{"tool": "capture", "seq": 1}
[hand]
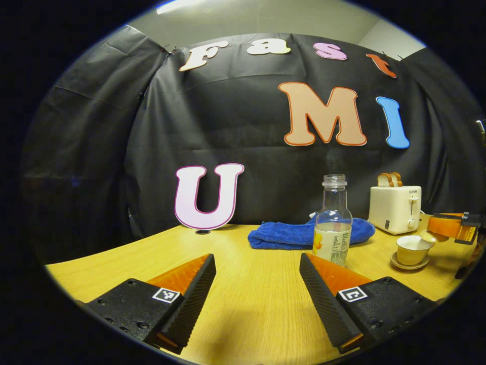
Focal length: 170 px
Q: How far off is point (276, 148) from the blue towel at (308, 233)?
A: Somewhere around 38.7 centimetres.
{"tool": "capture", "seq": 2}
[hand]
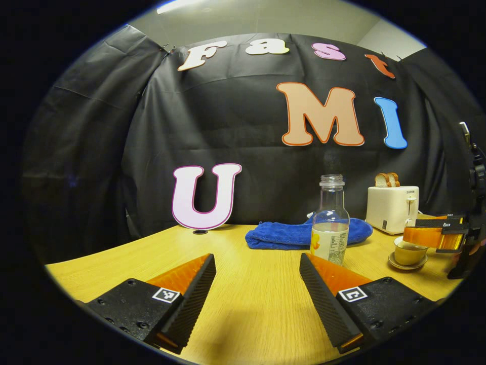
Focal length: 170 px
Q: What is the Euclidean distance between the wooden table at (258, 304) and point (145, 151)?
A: Approximately 81.9 centimetres.
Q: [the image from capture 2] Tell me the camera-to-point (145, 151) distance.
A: It's about 69.2 centimetres away.
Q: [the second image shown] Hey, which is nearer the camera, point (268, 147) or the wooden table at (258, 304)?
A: I'd say the wooden table at (258, 304).
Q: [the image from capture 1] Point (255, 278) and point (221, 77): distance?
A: 91.4 centimetres or so.
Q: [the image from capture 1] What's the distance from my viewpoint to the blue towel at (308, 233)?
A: 36.4 centimetres or so.
